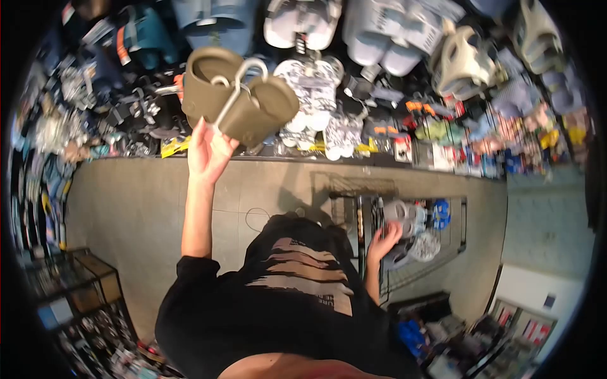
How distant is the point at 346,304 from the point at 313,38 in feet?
1.998

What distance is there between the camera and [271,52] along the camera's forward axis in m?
0.594

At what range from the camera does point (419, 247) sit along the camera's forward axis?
97.7 centimetres

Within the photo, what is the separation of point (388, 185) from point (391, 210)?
70.7cm

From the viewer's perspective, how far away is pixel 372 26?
0.970ft

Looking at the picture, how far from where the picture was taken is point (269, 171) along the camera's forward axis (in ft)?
5.127

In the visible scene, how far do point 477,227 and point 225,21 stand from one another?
290.9 cm

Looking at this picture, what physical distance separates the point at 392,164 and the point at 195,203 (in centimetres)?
153.9

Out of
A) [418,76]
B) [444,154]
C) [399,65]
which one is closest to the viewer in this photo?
[399,65]

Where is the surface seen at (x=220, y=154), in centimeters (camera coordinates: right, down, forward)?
(-16.9, -6.0, 36.0)

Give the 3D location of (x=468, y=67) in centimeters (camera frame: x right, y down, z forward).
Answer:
(45.1, -32.2, 31.3)

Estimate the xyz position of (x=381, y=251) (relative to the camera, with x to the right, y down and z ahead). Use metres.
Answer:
(0.243, 0.215, 0.563)

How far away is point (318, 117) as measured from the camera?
0.713 metres

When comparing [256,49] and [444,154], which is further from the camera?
[444,154]

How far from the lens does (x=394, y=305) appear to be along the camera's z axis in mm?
1594

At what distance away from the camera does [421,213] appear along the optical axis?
3.307 ft

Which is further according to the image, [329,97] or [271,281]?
[329,97]

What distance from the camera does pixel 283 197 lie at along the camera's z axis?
1.582 meters

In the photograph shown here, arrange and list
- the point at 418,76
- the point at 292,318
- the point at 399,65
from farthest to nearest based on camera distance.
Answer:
the point at 418,76, the point at 399,65, the point at 292,318

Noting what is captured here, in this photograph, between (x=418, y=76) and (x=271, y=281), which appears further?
(x=418, y=76)

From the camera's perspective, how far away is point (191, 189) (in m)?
0.352

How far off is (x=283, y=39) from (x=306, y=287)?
1.892ft

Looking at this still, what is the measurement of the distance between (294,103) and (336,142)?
0.699 m
